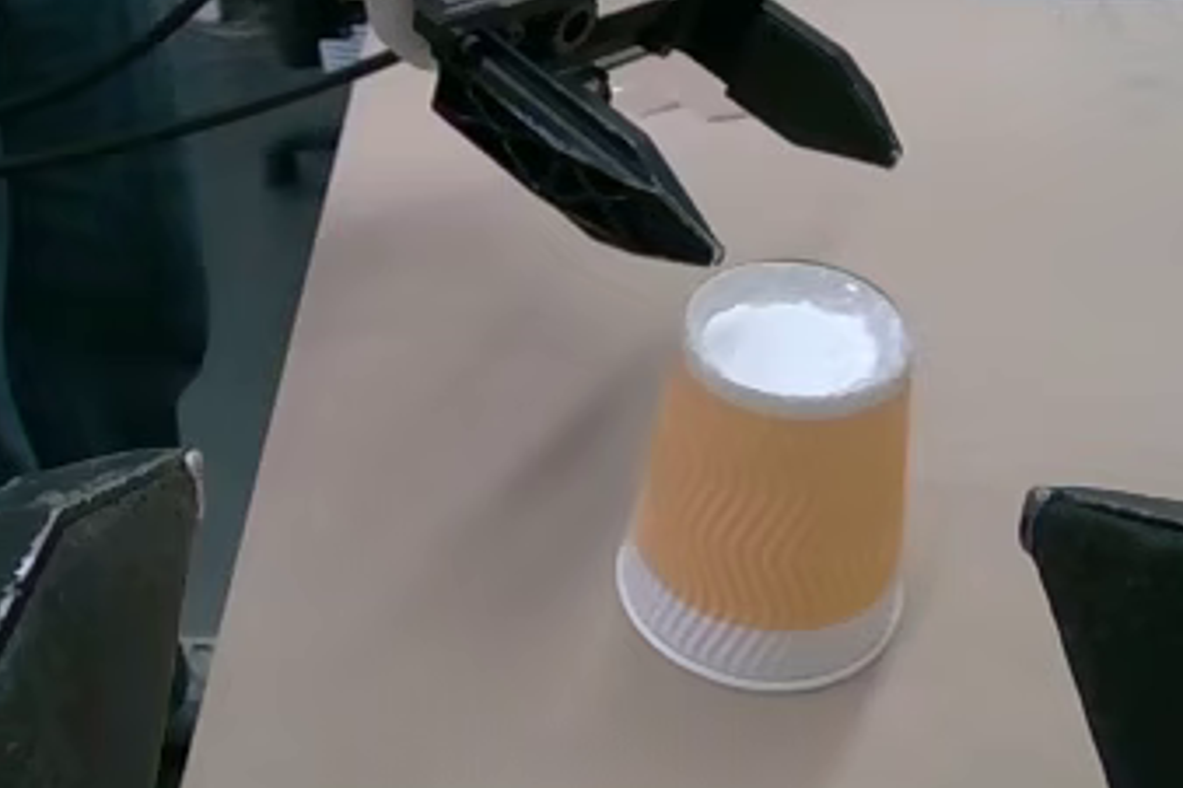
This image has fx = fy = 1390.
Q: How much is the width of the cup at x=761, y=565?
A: Roughly 58 millimeters.
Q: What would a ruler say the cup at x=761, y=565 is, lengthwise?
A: My estimate is 101 millimeters.
